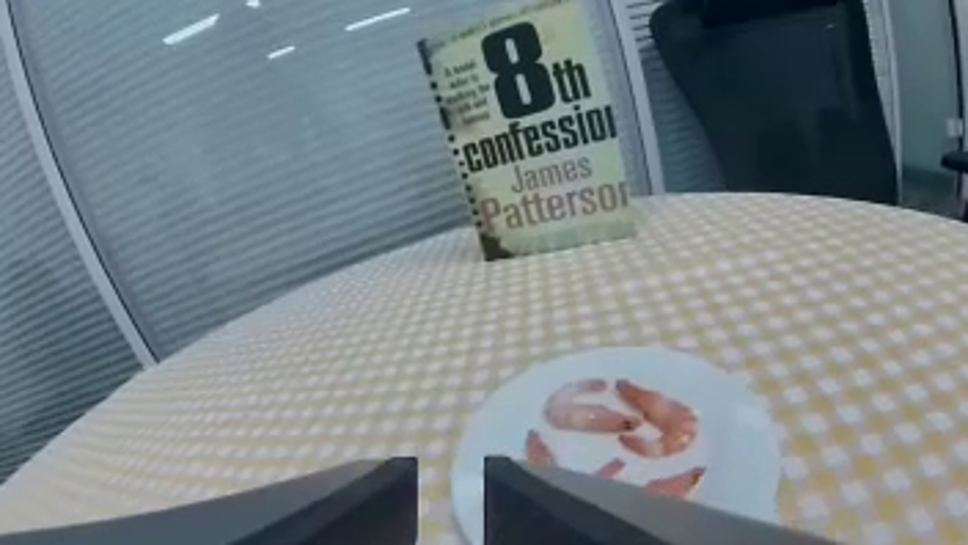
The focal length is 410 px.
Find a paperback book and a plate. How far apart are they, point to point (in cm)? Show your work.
Paperback book: pixel (540, 139), depth ≈ 39.9 cm
Plate: pixel (746, 444), depth ≈ 15.3 cm
Gap in the image plane ≈ 20.6 cm
Depth gap = 39.9 - 15.3 = 24.6 cm
Straight-line distance = √(gap in the image plane² + depth gap²) = √(20.6² + 24.6²) = 32.1 cm
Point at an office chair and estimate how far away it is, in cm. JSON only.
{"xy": [785, 67], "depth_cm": 63.1}
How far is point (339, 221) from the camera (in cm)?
72.3
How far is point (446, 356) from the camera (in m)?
0.319
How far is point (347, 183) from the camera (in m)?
0.708
